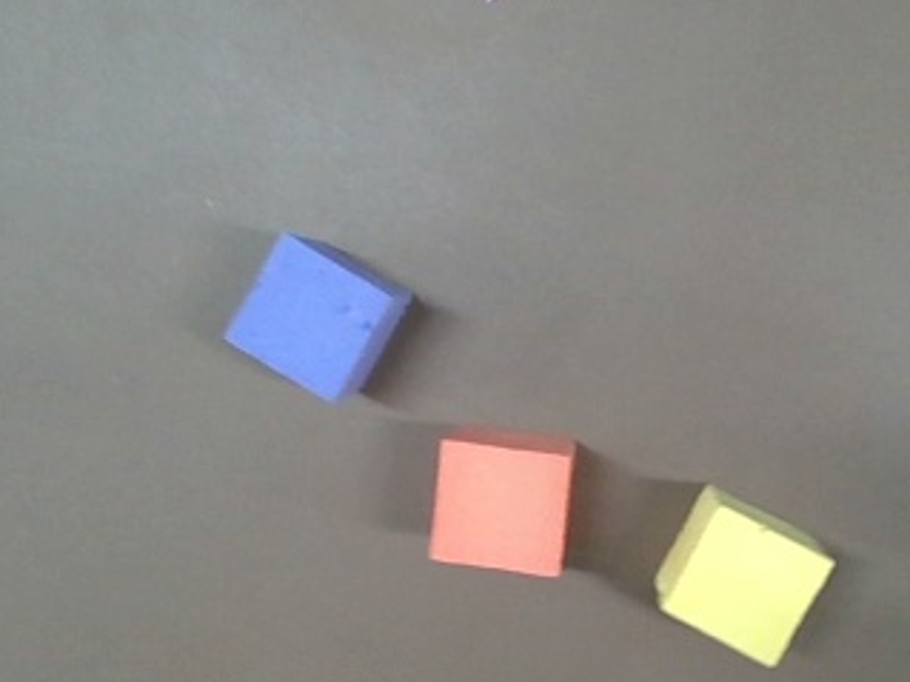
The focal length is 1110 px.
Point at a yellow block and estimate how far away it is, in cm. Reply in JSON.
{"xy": [740, 580], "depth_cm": 53.0}
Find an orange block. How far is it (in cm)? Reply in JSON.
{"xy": [503, 483], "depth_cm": 52.8}
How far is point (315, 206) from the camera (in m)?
0.573
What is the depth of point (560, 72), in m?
0.563
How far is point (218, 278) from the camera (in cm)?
57.9
